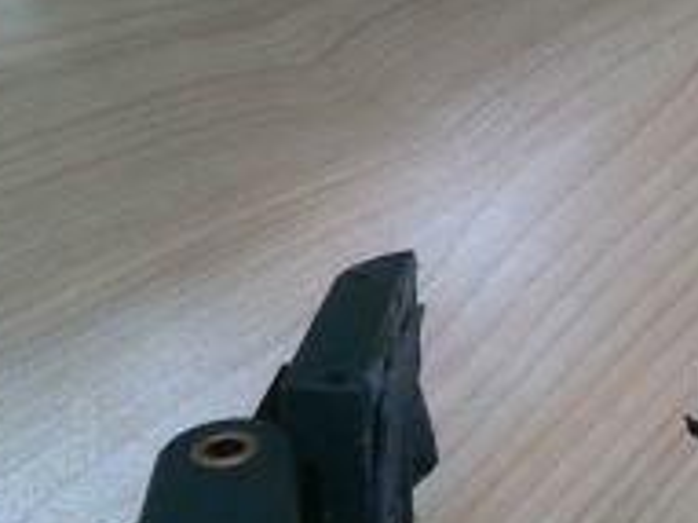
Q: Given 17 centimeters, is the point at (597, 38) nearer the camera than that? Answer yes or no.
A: no
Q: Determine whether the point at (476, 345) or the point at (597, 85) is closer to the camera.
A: the point at (476, 345)
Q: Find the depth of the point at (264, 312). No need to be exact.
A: around 16 centimeters
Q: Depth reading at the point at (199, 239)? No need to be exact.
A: around 16 centimeters
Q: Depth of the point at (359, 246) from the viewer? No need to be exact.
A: around 17 centimeters
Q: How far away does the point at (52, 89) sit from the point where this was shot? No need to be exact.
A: around 17 centimeters
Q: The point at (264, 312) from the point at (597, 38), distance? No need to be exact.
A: around 13 centimeters
